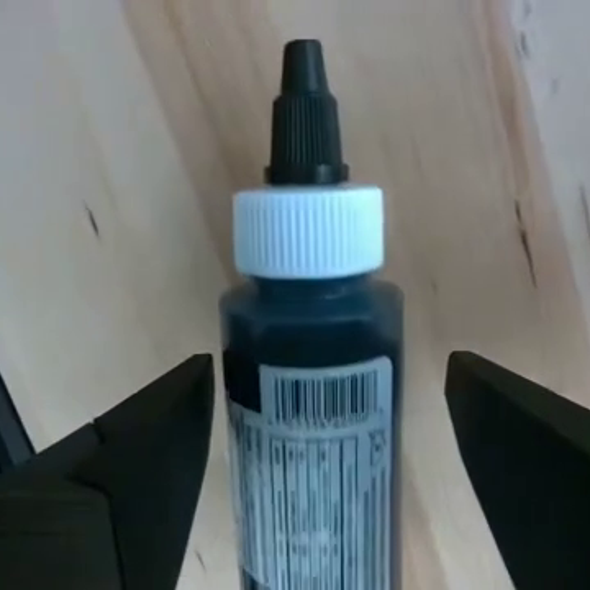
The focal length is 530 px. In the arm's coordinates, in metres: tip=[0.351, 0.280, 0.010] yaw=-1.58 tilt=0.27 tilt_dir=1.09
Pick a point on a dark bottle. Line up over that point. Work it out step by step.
Dark bottle: at (308, 443)
Spot straight below the gripper: (343, 381)
Offset right in the picture ≈ -0.002 m
Offset up in the picture ≈ -0.002 m
Picture right, in the arm's axes = (cos(yaw), sin(yaw)) = (cos(-1.58), sin(-1.58)) = (-0.009, -1.000)
Picture up, in the arm's axes = (-sin(yaw), cos(yaw)) = (1.000, -0.009)
Move = offset right * picture right + offset up * picture up = -0.002 * (-0.009, -1.000) + (-0.002) * (1.000, -0.009) = (-0.002, 0.002) m
Goal = tip + move = (0.351, 0.280) + (-0.002, 0.002) = (0.349, 0.282) m
Distance to move = sqrt((-0.002)^2 + 0.002^2) = 0.003 m
Lined up before moving (within 0.02 m)? 0.003 < 0.02, so yes
